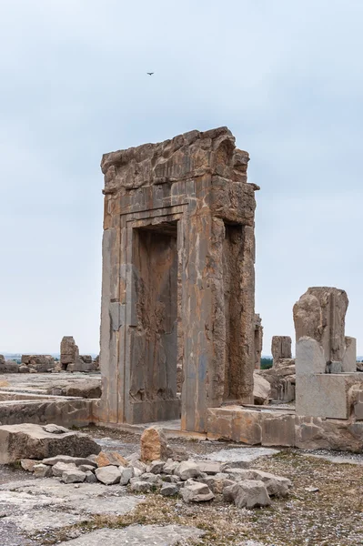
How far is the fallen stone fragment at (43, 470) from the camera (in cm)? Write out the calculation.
Opposite edges: (32, 471), (51, 471)
Actual size: about 17.3 cm
Size in pixels = 51 - 32 = 19 px
Focal length: about 650 px
Depth = focal length * actual size / size in pixels = 650 * 17.3 / 19 = 591.8 cm
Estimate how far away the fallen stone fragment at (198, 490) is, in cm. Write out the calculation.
Opposite edges: (179, 493), (213, 494)
Actual size: about 26.0 cm
Size in pixels = sqrt((213 - 179)^2 + (494 - 493)^2) = 34 px
Depth = focal length * actual size / size in pixels = 650 * 26.0 / 34 = 497.1 cm
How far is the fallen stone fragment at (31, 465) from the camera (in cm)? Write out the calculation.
Opposite edges: (19, 461), (40, 463)
Actual size: about 19.5 cm
Size in pixels = sqrt((40 - 19)^2 + (463 - 461)^2) = 21 px
Depth = focal length * actual size / size in pixels = 650 * 19.5 / 21 = 603.6 cm
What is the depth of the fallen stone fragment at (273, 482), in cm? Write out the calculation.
Opposite edges: (250, 473), (291, 485)
Actual size: about 34.1 cm
Size in pixels = sqrt((291 - 250)^2 + (485 - 473)^2) = 43 px
Depth = focal length * actual size / size in pixels = 650 * 34.1 / 43 = 515.5 cm
